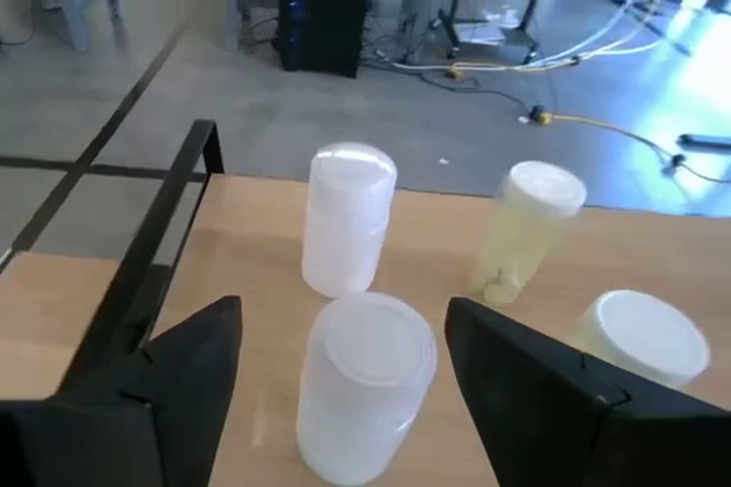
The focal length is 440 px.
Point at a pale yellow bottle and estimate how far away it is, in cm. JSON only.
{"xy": [544, 194], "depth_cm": 15.6}
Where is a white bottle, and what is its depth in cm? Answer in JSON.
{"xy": [351, 177], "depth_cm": 15.8}
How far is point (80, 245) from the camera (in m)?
1.56
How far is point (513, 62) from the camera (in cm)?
287.6
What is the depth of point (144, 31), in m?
2.98
